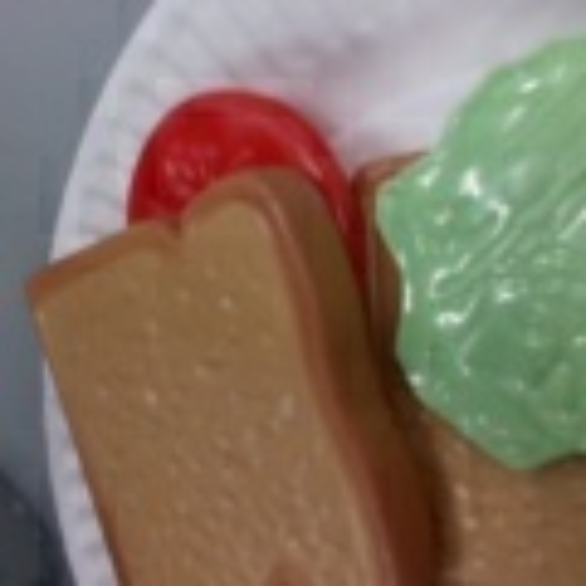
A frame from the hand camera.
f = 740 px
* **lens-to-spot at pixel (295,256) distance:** 12.2 cm
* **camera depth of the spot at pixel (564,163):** 11.5 cm
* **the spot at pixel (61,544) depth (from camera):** 22.3 cm
